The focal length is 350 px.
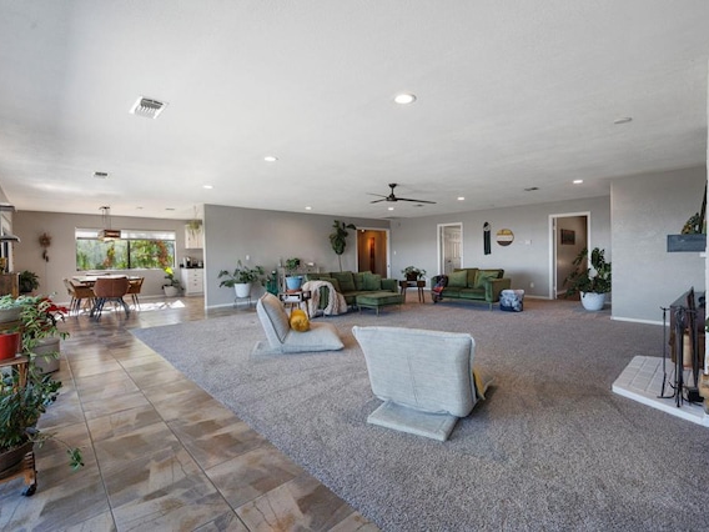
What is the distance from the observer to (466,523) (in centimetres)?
159

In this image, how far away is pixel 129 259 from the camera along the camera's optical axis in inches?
435

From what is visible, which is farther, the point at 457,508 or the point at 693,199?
the point at 693,199

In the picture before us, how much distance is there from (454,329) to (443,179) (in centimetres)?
254

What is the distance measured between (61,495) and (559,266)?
10.2 metres

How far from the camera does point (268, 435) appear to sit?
248cm

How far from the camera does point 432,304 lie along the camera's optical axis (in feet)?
28.5

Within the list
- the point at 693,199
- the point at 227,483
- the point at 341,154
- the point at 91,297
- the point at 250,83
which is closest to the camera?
the point at 227,483

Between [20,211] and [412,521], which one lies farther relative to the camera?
[20,211]

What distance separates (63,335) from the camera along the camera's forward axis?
7.66ft

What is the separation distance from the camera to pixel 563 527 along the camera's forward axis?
5.06ft

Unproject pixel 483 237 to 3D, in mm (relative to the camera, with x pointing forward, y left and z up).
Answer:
(9912, -3664, 790)

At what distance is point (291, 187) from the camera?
673cm

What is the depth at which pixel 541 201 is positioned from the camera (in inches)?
337

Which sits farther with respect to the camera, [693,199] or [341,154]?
[693,199]

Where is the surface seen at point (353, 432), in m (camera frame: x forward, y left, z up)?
(2.45, 0.00, -1.15)

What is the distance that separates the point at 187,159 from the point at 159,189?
247 centimetres

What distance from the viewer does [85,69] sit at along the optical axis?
247 centimetres

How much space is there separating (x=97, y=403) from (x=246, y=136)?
2.89 m

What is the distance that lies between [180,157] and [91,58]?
242 cm

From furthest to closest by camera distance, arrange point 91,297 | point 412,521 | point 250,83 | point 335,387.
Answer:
point 91,297 > point 335,387 > point 250,83 > point 412,521

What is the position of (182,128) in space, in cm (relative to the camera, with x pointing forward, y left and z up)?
(361, 172, 138)

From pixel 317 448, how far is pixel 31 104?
3.55m
